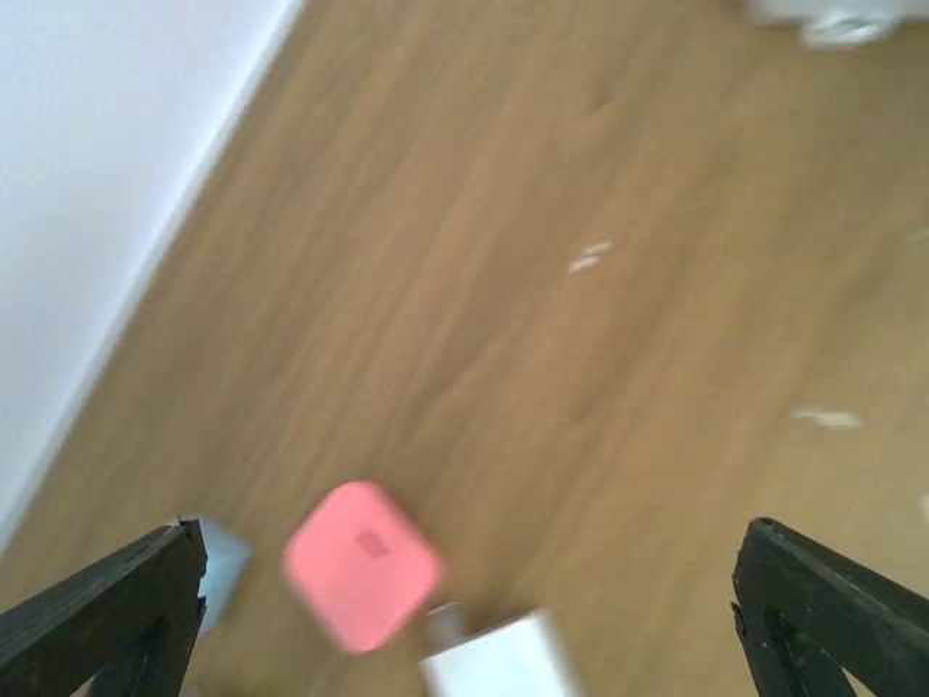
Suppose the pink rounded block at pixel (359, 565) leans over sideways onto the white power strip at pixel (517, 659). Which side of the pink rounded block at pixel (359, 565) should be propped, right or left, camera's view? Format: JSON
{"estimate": "right"}
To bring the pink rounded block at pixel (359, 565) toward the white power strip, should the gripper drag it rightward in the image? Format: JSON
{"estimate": "yes"}
